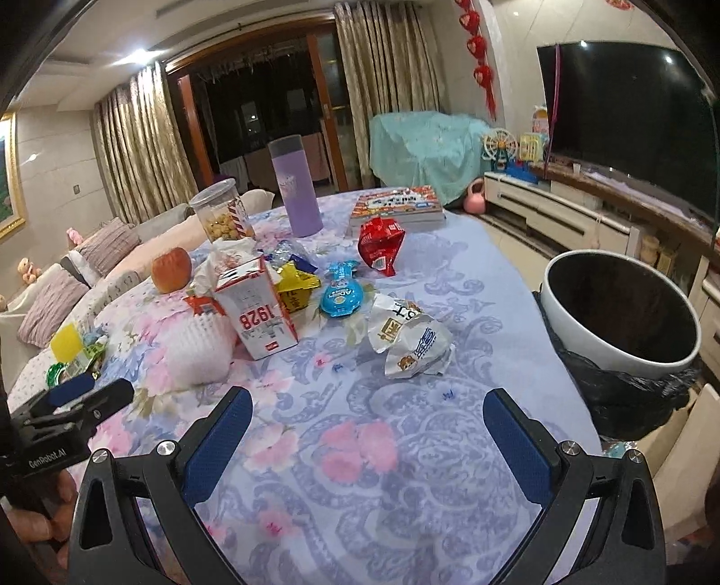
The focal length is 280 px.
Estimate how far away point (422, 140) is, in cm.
174.3
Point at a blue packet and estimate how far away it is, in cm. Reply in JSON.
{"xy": [343, 295], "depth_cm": 28.1}
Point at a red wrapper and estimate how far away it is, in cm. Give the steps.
Position in the image: (381, 236)
Opposite edges: (358, 240), (398, 249)
Span in the image = sqrt((398 - 358)**2 + (249 - 240)**2) = 41 px
Real span ~ 5.0 cm
Distance from the camera = focal length * real span / span in the image = 280 * 5.0 / 41 = 34.1 cm
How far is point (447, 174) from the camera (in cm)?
167.0
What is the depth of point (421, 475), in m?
0.141
